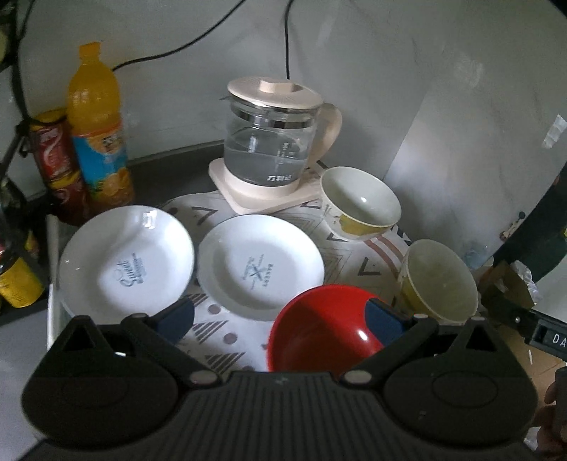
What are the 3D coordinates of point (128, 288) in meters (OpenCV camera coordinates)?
(-0.205, 0.069, 0.307)

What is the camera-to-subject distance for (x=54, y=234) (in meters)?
0.270

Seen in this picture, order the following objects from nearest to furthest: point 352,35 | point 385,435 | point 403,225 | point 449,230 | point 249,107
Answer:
point 385,435, point 249,107, point 352,35, point 449,230, point 403,225

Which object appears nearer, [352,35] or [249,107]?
[249,107]

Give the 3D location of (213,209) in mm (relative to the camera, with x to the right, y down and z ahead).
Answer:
(-113, -46, 427)

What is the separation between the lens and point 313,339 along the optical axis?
11.53 inches

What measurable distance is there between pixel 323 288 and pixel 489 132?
847 mm

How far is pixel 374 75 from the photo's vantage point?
591 mm

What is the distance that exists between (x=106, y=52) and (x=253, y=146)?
0.918 feet

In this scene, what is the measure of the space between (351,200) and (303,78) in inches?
11.12

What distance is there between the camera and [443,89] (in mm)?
708

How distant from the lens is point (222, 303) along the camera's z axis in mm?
307

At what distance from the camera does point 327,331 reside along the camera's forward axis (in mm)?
302

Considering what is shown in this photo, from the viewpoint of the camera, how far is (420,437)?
0.118 feet

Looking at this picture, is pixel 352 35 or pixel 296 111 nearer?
pixel 296 111

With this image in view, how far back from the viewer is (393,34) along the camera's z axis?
0.498 metres

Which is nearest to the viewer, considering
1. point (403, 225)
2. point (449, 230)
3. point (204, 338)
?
point (204, 338)

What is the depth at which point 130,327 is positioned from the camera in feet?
0.263

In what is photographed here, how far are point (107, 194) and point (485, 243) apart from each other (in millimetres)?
1124

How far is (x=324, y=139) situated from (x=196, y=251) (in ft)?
1.003

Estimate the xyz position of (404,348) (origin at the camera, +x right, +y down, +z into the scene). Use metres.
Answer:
(0.039, 0.035, 0.071)

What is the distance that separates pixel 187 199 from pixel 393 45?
66.1 cm

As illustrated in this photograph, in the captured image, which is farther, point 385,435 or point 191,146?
point 191,146
